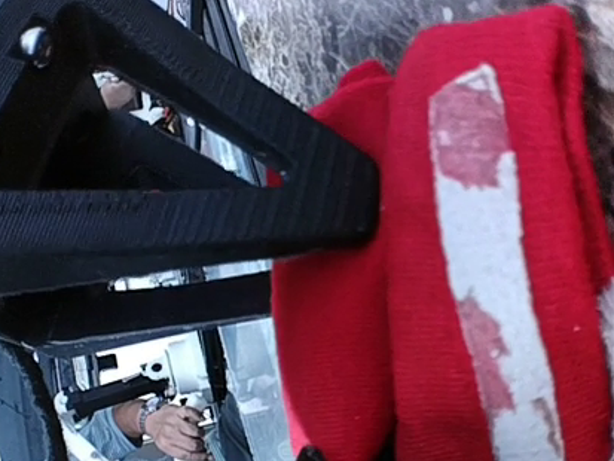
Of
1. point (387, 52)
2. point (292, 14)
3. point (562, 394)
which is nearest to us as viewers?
point (562, 394)

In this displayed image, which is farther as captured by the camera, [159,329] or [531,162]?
[159,329]

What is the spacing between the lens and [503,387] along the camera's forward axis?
5.2cm

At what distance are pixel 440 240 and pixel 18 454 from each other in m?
3.680

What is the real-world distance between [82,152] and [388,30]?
0.079m

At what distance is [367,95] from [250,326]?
0.918 ft

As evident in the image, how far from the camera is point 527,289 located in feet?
0.167

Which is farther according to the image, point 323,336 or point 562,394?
point 323,336

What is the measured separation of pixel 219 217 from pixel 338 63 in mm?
66

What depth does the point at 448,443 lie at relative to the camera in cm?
5.8

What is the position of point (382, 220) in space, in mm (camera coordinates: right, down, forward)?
(12, -2, 81)

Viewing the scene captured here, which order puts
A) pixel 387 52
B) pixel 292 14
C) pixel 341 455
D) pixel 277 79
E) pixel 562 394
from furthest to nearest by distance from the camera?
1. pixel 277 79
2. pixel 292 14
3. pixel 387 52
4. pixel 341 455
5. pixel 562 394

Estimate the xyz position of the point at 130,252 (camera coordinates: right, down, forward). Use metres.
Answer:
(-0.025, 0.003, 0.068)

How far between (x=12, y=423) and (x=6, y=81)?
11.975 ft

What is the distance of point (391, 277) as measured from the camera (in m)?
0.069

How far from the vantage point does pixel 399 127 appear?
65mm

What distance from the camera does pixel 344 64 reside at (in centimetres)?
11.9

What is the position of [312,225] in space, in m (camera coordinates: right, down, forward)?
(0.001, -0.001, 0.077)

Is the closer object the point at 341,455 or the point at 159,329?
the point at 341,455

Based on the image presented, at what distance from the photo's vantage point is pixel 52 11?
0.238ft

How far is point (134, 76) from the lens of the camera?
0.085m

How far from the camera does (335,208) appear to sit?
3.12 inches
